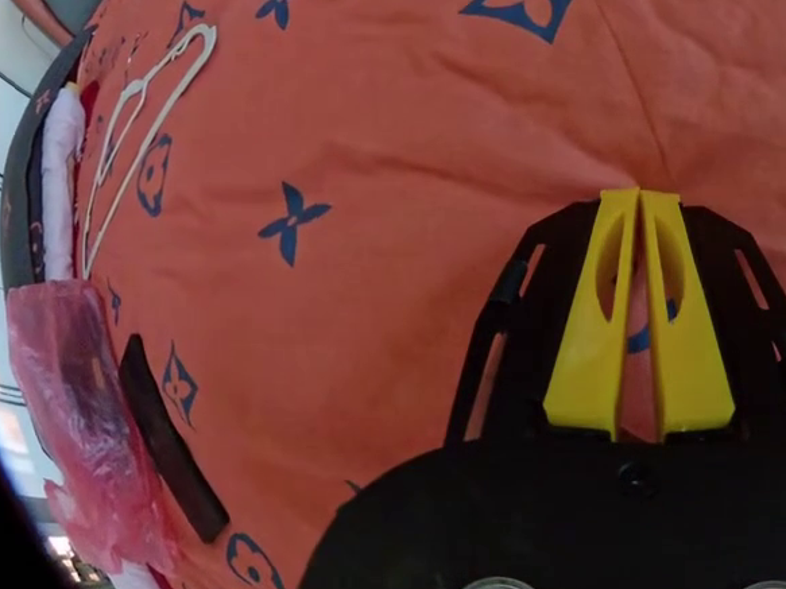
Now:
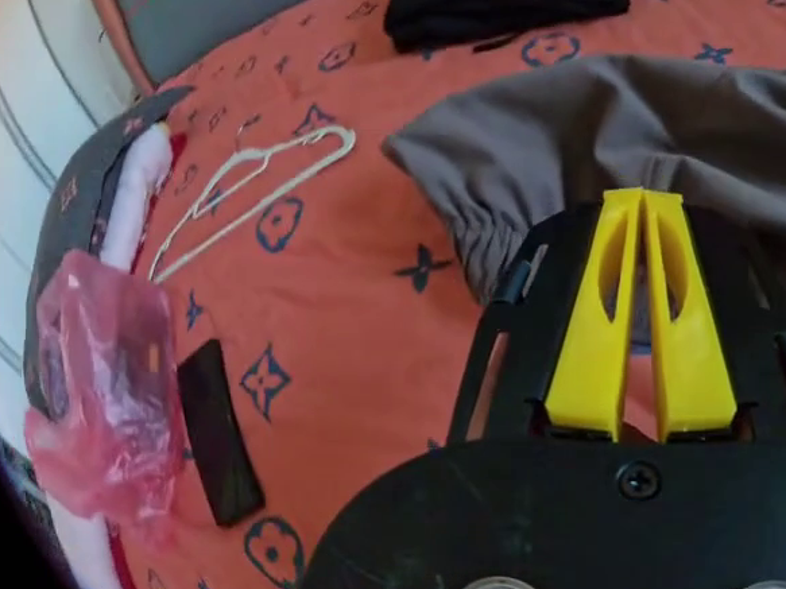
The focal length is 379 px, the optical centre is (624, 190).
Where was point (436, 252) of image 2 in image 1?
[308, 193]
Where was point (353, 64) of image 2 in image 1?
out of view
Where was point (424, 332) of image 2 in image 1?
[306, 323]
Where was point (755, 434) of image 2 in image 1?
on the gripper
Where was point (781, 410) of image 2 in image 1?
on the gripper
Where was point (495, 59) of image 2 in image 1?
out of view
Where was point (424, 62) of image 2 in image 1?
out of view
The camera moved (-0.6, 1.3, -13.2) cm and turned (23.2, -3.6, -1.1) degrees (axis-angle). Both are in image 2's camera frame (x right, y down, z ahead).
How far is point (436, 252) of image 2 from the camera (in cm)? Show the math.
Same point in image 1: (308, 193)
Lens distortion: too large to triangulate
Depth by eye ≈ 29.0 cm
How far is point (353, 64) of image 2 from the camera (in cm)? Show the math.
Same point in image 1: out of view, so can't triangulate
Depth by eye ≈ 47.4 cm
